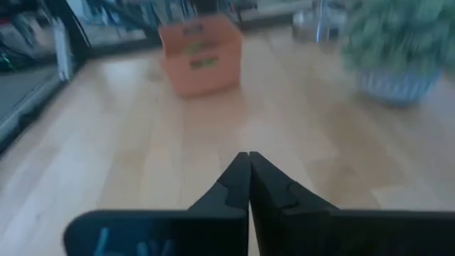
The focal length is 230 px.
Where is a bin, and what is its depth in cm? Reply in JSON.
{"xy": [200, 57], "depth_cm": 35.4}
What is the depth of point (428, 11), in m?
0.229
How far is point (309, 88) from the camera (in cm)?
37.9
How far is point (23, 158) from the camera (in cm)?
33.4
